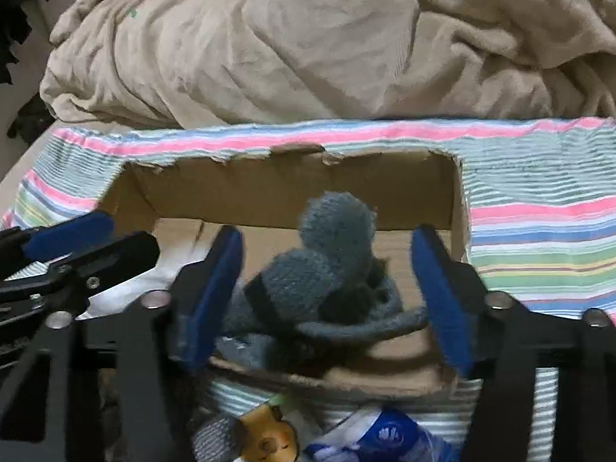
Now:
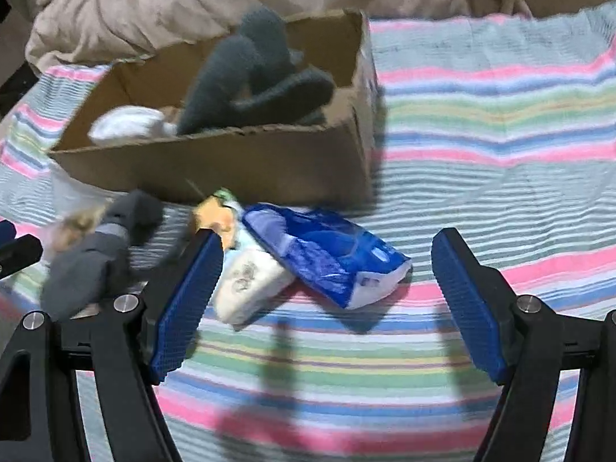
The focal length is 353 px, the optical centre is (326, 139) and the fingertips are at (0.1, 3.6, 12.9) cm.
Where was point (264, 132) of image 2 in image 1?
[337, 389]
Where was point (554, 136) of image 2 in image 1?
out of view
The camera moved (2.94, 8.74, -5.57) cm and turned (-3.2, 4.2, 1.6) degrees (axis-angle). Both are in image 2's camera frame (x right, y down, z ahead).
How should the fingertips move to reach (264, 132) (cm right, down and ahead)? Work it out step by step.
Same point in image 1: (337, 389)
Lens distortion: too large to triangulate
Depth ≈ 16.7 cm
Right of the camera = (x − centre x) × depth / focal length = (264 − 326) × 16.7 / 353 = -2.9 cm
Down from the camera = (y − centre y) × depth / focal length = (132 − 139) × 16.7 / 353 = -0.3 cm
From the fingertips = (right, down, depth) − fingertips = (-2.9, -0.3, 16.7) − (0.1, 3.6, 12.9) = (-3.0, -3.9, 3.8) cm
Would closing now pinch that exact spot? no
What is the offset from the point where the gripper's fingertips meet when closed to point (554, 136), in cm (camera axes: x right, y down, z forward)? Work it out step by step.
Same point in image 1: out of view, so can't triangulate
Depth ≈ 22.1 cm
Right of the camera ≈ 16.7 cm
Down from the camera ≈ -0.2 cm
From the fingertips = (right, down, depth) − fingertips = (16.7, -0.2, 22.1) − (0.1, 3.6, 12.9) = (16.6, -3.8, 9.2) cm
Would closing now pinch that exact spot? no
